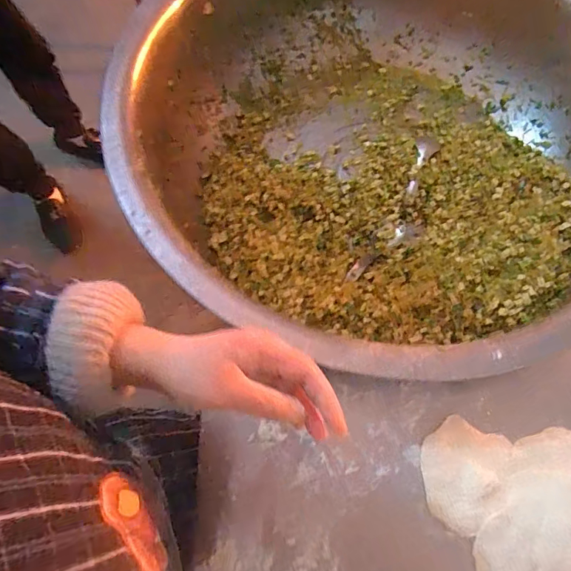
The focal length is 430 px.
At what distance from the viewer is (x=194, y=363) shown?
0.305 metres

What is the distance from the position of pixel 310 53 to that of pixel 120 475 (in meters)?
0.763

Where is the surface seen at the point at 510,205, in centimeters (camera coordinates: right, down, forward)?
(34.8, -12.3, 62.2)

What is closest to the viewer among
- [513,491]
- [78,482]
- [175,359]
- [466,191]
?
[78,482]

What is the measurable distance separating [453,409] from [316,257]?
265mm

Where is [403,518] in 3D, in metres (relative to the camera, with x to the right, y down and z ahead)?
(0.124, 0.241, 0.442)

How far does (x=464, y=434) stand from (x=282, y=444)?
0.660 feet

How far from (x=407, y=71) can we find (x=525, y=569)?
2.632 feet

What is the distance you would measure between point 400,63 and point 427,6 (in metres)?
0.107

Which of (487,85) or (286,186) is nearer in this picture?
(286,186)

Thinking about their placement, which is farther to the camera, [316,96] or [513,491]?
[316,96]

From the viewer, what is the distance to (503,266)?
1.866ft

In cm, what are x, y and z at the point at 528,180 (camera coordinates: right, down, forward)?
(37.9, -16.4, 62.4)

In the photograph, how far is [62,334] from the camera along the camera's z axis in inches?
12.08

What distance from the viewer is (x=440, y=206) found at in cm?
66.2

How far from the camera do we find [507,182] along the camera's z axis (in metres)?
0.631

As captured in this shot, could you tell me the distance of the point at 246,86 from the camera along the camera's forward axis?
2.458 ft

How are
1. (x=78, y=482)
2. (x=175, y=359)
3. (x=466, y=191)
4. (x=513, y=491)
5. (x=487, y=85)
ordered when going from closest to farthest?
(x=78, y=482), (x=175, y=359), (x=513, y=491), (x=466, y=191), (x=487, y=85)

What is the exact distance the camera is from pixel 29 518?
0.627ft

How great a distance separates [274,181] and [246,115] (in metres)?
0.170

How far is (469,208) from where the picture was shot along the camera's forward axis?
64.7 centimetres

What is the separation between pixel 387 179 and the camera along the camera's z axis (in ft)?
2.229
